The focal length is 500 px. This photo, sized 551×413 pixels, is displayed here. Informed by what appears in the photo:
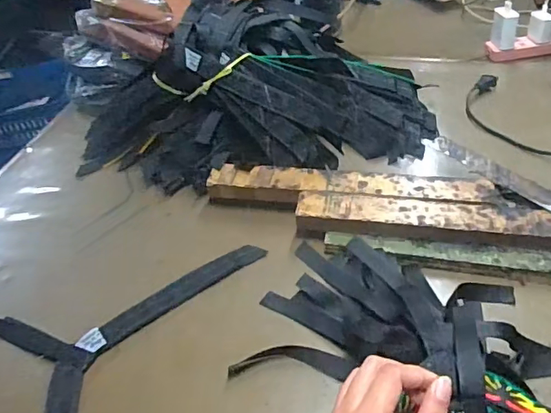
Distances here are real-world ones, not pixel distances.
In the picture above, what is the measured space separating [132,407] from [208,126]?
0.333 metres

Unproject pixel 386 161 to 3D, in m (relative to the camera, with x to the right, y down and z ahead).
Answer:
(0.150, -0.063, 0.647)

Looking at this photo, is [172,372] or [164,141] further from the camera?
[164,141]

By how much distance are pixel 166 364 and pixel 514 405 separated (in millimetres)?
291

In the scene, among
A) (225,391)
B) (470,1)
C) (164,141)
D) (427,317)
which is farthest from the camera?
(470,1)

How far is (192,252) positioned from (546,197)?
38.4 cm

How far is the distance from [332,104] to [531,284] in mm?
295

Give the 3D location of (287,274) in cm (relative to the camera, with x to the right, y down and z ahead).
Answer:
(1.5, 6.8, 53.3)

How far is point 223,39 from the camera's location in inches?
24.08

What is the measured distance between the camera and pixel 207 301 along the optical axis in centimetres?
51.7

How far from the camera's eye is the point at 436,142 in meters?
0.578

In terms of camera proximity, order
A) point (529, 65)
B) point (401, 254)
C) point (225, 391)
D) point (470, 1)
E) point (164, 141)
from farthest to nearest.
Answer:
point (470, 1), point (529, 65), point (164, 141), point (401, 254), point (225, 391)

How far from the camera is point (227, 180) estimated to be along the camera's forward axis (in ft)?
1.935

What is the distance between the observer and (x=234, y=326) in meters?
0.496

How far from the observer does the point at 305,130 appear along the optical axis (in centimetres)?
59.4

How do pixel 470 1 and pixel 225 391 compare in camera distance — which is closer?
pixel 225 391

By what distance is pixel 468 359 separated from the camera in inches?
13.87

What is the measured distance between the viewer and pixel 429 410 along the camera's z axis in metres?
0.331

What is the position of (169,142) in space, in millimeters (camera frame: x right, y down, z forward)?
(-135, -89, 665)

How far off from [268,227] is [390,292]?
172mm

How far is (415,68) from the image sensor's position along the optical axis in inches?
33.90

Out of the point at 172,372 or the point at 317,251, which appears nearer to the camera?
the point at 172,372

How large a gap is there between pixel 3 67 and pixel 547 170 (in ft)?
7.426
